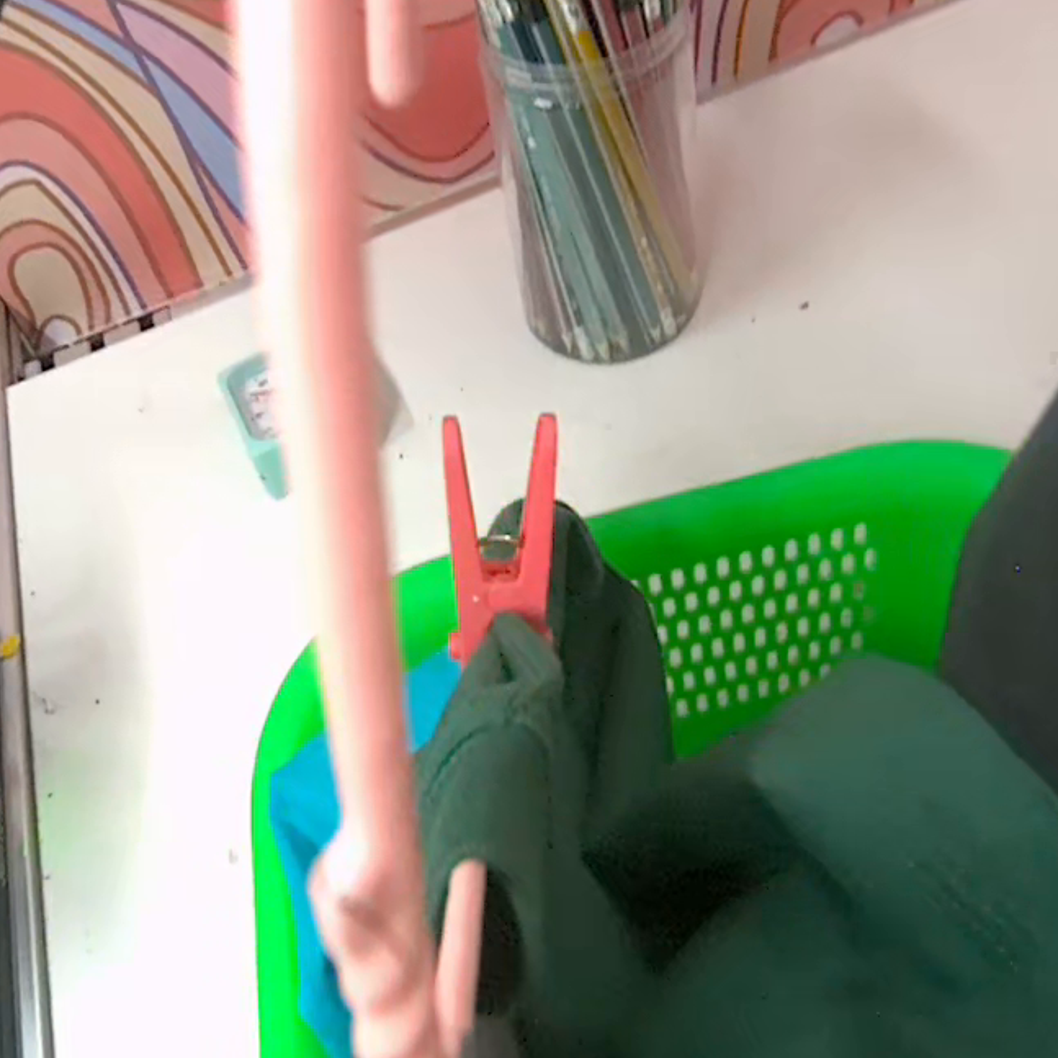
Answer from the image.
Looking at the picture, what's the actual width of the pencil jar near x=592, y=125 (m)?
0.073 metres.
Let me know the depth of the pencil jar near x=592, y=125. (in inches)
16.7 inches.
